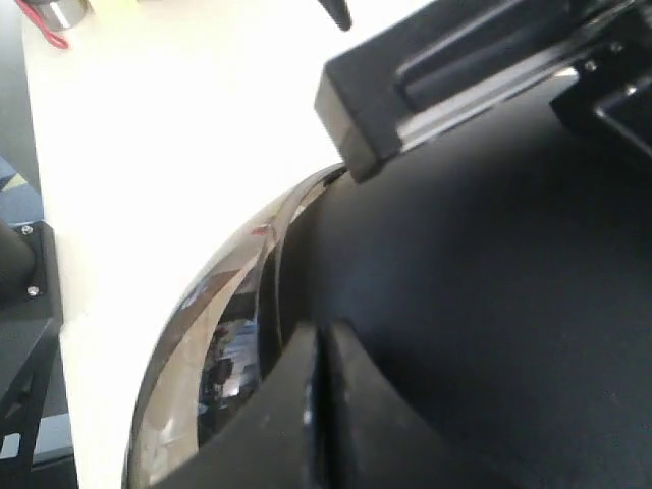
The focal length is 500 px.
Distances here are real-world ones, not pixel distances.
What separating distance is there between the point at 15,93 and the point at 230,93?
446mm

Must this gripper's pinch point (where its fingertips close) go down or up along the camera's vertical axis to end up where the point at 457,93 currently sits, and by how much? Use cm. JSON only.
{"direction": "up", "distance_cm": 5.8}

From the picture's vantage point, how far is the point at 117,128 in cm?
63.0

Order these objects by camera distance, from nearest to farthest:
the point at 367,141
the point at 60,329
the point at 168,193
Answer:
the point at 367,141, the point at 60,329, the point at 168,193

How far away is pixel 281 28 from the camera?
0.720 meters

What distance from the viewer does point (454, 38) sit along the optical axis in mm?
97

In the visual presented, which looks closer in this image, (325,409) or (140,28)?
(325,409)

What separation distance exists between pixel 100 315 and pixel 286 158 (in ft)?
0.878

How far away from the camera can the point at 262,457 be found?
2.58 inches

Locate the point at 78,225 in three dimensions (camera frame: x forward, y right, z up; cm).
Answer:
(56.3, -27.3, -0.3)

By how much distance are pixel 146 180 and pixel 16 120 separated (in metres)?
0.469

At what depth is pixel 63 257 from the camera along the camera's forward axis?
54.5 cm

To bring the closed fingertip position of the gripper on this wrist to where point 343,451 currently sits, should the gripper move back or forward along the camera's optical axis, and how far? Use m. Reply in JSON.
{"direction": "back", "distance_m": 0.048}

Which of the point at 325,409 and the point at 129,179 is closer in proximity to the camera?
the point at 325,409

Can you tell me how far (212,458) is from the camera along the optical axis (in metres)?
0.065

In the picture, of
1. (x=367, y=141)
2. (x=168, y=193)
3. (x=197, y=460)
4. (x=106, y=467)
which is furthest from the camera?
(x=168, y=193)

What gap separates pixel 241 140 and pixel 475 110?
0.542m

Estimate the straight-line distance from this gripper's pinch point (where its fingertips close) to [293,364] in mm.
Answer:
27

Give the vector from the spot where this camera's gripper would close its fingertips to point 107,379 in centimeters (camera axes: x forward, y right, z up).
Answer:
(36.2, -20.6, -11.7)

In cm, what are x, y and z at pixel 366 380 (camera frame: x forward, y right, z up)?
(8.9, 0.7, -2.8)

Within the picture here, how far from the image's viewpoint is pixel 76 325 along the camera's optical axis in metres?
0.509

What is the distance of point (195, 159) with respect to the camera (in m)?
0.608

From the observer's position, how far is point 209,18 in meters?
0.728

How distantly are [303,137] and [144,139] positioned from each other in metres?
0.196

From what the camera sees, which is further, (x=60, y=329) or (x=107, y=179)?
(x=107, y=179)

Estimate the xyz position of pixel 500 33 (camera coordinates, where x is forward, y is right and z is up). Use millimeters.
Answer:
(100, 35, 37)

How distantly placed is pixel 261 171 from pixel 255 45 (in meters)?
0.214
